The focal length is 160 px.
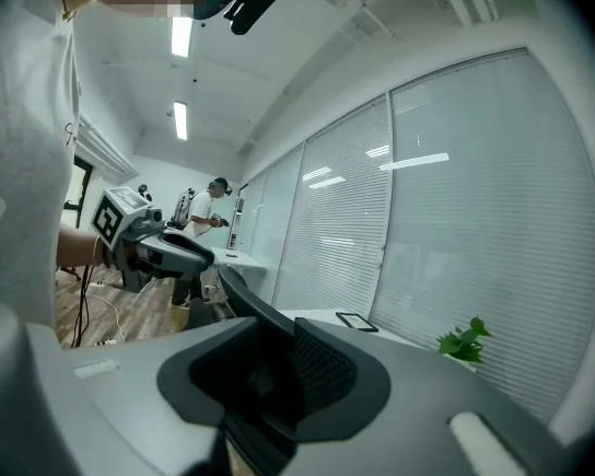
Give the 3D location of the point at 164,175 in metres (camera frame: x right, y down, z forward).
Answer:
(-3.764, -1.831, 3.678)

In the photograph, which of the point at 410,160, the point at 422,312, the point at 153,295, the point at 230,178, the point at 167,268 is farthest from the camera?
the point at 230,178

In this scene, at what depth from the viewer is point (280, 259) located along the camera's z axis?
1971 mm

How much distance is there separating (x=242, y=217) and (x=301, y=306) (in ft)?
9.99

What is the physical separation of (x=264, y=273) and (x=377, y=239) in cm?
167.7

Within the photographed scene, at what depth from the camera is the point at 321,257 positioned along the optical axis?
1413mm

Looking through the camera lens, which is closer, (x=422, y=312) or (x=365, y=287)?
(x=422, y=312)

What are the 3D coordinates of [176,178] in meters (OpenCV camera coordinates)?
(-3.460, -1.748, 3.882)

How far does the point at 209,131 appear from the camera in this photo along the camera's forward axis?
3.56m

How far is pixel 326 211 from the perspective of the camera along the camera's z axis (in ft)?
4.84

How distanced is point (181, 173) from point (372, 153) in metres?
5.00

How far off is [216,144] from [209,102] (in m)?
1.78

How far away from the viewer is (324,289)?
51.17 inches

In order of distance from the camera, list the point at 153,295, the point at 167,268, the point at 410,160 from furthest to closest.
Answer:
the point at 153,295
the point at 410,160
the point at 167,268

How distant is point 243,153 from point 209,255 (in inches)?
217.15

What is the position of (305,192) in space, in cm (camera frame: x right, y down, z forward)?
(9.6, -51.2, 180.7)

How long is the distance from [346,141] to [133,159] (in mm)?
5493

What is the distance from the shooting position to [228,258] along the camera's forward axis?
7.523 feet

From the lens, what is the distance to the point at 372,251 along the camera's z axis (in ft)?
3.37

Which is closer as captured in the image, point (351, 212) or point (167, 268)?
point (167, 268)

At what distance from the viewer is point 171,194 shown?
383.9 cm

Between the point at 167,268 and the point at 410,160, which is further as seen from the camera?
the point at 410,160

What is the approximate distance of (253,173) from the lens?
3.77 m
